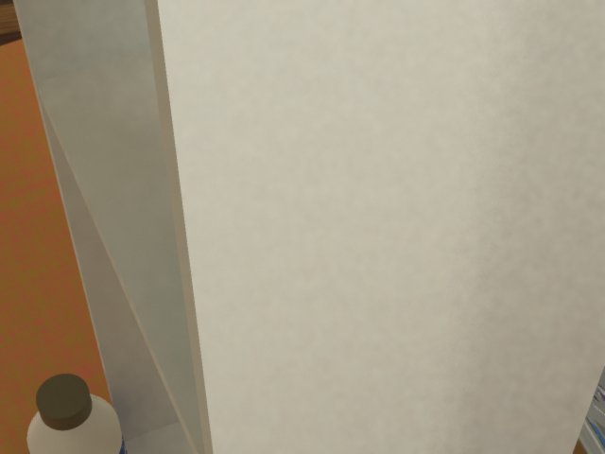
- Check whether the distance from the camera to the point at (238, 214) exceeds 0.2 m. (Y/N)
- Y
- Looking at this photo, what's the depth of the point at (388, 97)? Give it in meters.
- It's roughly 0.248 m from the lens.
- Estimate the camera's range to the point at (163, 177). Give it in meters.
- It's roughly 0.453 m from the lens.
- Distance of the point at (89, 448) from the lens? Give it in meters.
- The point at (89, 448) sits about 0.626 m away.
